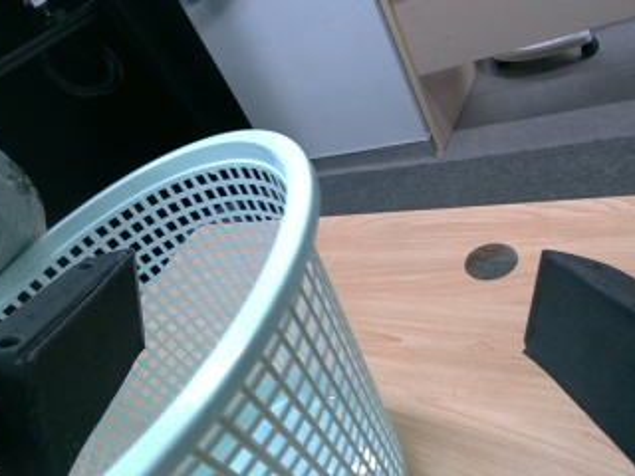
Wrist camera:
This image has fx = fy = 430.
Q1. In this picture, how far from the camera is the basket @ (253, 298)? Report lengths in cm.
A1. 13.1 centimetres.

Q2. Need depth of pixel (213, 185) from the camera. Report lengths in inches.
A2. 11.4 inches.

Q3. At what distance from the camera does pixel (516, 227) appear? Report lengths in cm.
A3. 45.2 centimetres.

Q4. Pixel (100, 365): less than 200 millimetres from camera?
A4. Yep.

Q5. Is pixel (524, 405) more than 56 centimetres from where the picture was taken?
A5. Nope.

